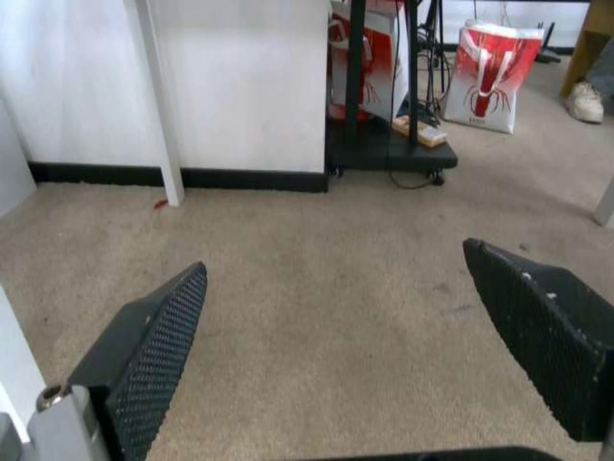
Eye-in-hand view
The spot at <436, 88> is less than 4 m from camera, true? Yes
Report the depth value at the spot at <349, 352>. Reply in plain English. 0.563 m from the camera.
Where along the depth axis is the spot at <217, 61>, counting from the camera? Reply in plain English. I'd estimate 0.801 m.
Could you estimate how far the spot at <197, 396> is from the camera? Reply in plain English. Roughly 0.496 m.
